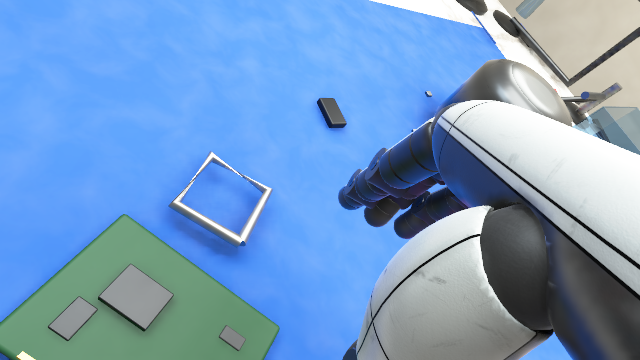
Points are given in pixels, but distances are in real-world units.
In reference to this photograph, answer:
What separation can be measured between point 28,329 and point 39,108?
0.207m

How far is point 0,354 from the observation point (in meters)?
0.267

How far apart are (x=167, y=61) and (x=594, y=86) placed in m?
2.768

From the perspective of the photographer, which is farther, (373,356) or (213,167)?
(213,167)

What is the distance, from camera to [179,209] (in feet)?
1.177

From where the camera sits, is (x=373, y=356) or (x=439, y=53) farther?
(x=439, y=53)

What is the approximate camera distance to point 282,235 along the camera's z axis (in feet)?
1.403

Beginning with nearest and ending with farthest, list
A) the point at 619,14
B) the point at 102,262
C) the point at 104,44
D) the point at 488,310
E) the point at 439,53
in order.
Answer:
the point at 488,310
the point at 102,262
the point at 104,44
the point at 439,53
the point at 619,14

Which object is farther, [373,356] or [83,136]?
[83,136]

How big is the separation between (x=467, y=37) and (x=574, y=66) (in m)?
1.974

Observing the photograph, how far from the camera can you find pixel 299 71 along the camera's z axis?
59.6cm

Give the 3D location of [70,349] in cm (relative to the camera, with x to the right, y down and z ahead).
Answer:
(-18.0, 12.2, 28.0)

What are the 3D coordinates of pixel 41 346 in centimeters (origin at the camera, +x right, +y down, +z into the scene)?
(-19.6, 11.7, 27.3)

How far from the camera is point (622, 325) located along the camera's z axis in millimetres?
69

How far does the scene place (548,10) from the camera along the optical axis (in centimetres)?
259.4

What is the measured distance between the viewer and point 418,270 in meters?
0.105

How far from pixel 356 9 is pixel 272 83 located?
0.357 m

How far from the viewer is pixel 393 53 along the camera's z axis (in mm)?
777

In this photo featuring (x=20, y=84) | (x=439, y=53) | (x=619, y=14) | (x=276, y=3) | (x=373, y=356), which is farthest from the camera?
(x=619, y=14)

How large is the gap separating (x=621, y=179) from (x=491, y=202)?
0.033m

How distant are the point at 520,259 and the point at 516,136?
0.041m

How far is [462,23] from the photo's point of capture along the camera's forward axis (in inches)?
41.91

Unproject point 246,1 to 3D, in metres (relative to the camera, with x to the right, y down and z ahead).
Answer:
(-0.118, -0.287, 0.625)
